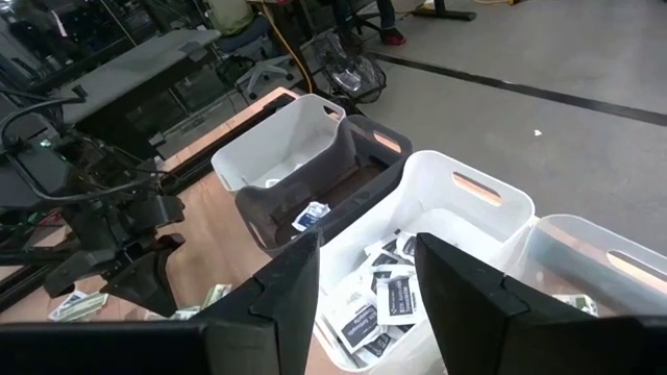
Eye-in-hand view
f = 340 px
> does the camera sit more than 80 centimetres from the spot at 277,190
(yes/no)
No.
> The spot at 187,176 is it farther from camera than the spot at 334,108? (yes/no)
Yes.
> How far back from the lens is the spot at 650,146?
130.7 centimetres.
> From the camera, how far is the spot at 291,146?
58.0 centimetres.
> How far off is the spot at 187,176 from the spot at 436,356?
56.8 centimetres.
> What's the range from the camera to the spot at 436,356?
25.1 centimetres.
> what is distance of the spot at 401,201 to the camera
36.6 centimetres.
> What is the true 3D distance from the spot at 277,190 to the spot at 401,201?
17.1 centimetres.
